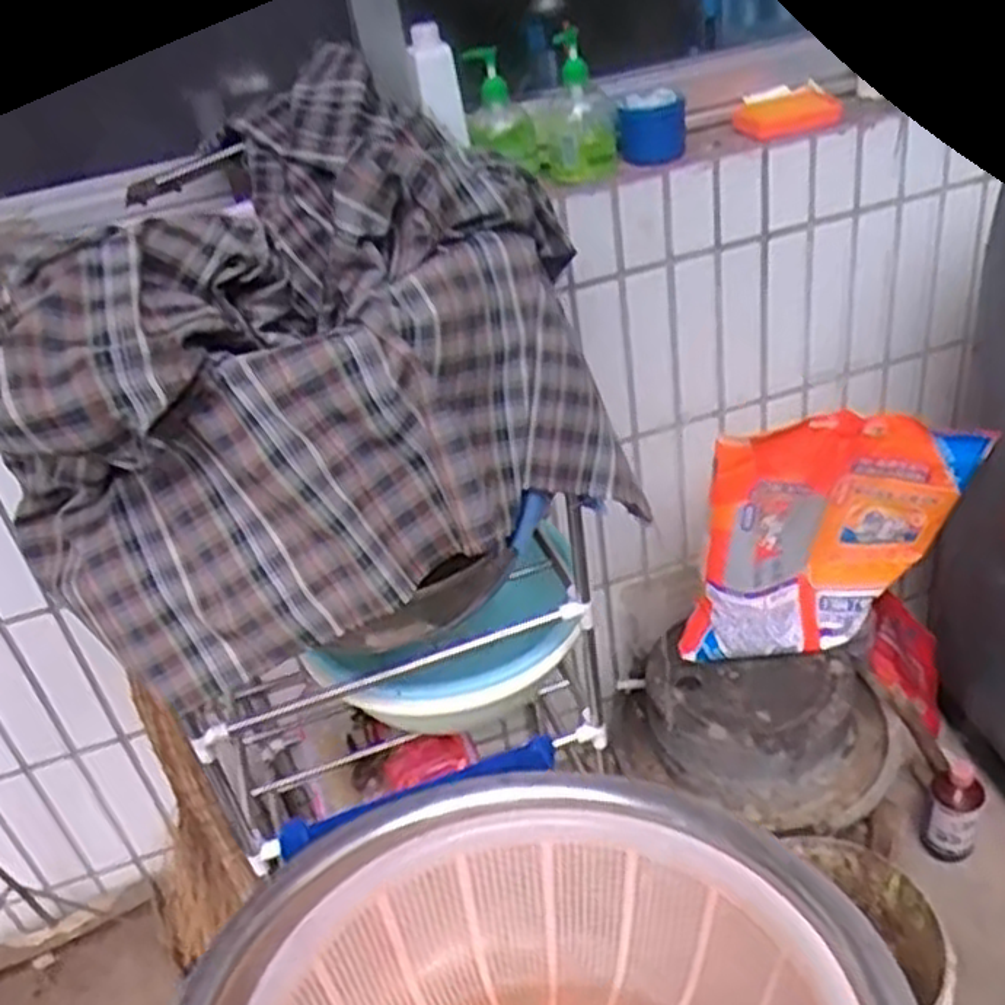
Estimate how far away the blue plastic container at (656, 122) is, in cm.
119.4
